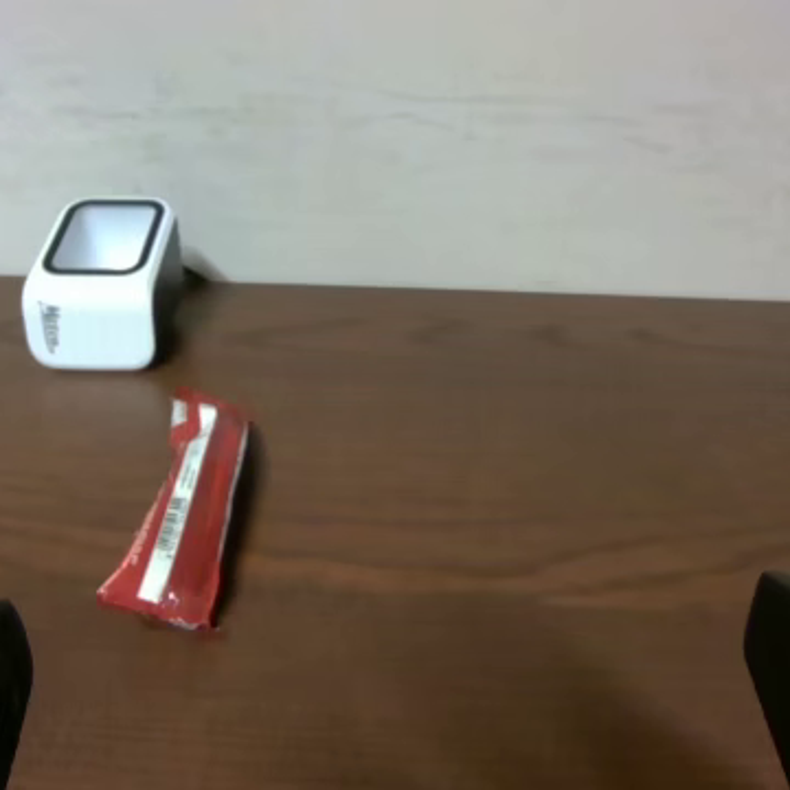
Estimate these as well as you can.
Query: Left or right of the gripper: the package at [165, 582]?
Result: Left
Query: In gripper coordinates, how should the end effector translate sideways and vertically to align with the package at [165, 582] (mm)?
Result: Left 85 mm / down 120 mm
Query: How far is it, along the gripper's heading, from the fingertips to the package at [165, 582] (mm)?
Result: 159 mm
